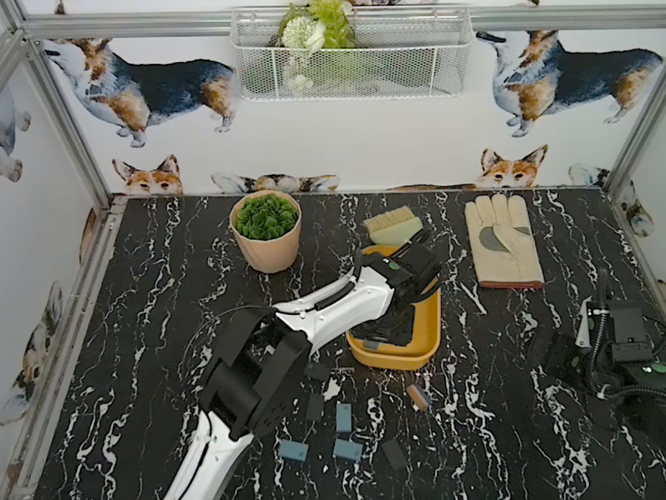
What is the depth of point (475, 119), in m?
1.137
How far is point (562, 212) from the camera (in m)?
1.210
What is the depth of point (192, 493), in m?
0.618
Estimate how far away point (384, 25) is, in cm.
93.0
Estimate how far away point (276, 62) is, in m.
0.871
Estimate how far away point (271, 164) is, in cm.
122.5
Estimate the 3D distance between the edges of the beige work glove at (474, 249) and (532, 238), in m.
0.129
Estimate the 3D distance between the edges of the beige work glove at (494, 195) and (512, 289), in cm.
23.9
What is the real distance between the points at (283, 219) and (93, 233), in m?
0.493
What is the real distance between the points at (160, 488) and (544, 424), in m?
0.628
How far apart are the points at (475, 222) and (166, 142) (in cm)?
69.2
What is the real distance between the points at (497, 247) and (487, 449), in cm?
42.9
